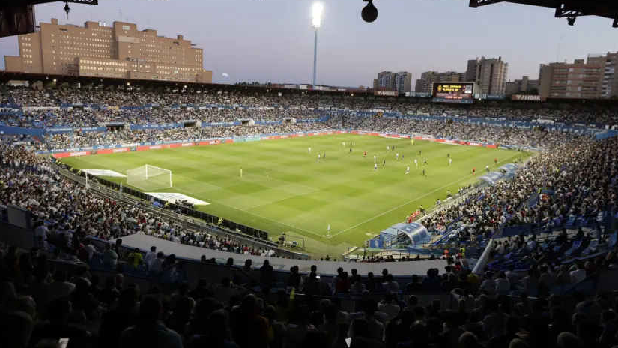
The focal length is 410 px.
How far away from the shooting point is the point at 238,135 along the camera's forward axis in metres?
65.7

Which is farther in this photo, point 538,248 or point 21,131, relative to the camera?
point 21,131

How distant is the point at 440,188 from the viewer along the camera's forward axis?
37.6 m

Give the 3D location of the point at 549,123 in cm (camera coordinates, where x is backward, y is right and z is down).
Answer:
(-6952, 4073, -859)

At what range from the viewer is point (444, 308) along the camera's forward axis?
8.65m

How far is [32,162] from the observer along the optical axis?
30.1 m

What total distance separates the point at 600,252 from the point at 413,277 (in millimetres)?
6299

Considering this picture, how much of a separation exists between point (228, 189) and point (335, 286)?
27.5 m

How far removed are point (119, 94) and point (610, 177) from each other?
2689 inches

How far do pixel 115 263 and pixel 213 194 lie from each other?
80.2 ft

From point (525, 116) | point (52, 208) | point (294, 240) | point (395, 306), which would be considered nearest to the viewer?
point (395, 306)

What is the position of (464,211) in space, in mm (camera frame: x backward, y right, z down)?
(-25003, 9391, 2281)

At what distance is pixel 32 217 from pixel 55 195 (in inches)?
412

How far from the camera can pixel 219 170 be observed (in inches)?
1669

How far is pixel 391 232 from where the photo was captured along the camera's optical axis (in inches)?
873

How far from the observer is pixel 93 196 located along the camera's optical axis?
85.0ft

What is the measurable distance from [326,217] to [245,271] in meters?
20.3

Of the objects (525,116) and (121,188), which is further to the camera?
(525,116)

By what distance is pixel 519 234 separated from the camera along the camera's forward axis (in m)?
16.9

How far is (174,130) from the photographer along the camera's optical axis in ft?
203

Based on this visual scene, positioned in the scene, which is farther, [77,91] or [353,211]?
[77,91]

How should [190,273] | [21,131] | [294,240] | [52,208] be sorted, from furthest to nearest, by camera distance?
1. [21,131]
2. [294,240]
3. [52,208]
4. [190,273]

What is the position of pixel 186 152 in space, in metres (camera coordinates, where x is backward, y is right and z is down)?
(-52.77, -15.74, -2.77)
